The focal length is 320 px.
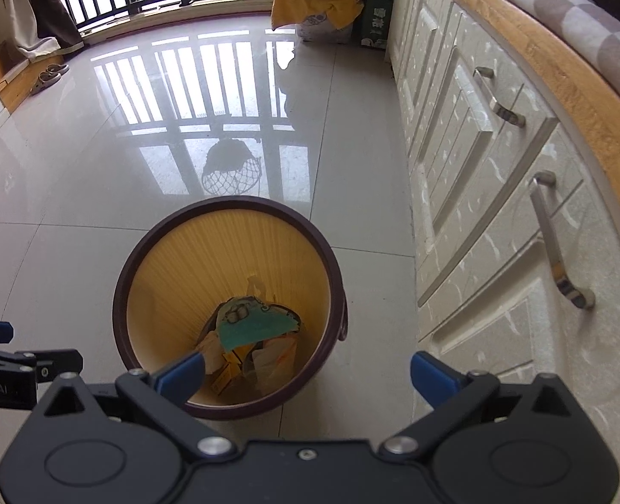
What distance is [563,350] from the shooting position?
0.495 feet

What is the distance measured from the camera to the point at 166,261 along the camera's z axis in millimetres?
379

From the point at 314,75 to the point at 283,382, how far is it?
1.02 metres

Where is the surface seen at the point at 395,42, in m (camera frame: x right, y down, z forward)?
(0.285, -0.718, 0.886)

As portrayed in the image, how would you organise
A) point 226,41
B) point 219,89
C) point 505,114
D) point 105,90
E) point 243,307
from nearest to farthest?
point 505,114 → point 243,307 → point 219,89 → point 105,90 → point 226,41

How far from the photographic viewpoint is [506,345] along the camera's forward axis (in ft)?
0.73

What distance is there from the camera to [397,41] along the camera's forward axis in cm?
85.7

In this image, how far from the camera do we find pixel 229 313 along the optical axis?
0.43 meters

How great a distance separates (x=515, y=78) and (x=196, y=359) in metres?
0.34

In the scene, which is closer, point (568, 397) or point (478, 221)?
point (568, 397)

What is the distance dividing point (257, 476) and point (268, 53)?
141.5 cm

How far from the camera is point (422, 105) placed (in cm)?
56.5

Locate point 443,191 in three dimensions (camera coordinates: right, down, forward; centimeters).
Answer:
(19.6, -9.2, 43.6)

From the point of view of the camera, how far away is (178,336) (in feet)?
1.43

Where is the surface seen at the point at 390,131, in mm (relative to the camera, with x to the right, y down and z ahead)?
(231, -353, 858)

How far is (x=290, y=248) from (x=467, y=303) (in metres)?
0.22

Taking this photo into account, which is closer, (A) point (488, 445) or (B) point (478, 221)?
(A) point (488, 445)

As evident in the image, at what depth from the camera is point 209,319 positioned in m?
0.51

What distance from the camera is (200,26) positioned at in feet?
4.67

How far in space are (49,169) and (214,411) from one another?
1123 mm

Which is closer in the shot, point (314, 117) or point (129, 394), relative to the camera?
point (129, 394)

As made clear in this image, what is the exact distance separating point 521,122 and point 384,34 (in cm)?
119.7

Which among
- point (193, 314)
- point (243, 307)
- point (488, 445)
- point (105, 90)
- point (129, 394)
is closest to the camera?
point (488, 445)
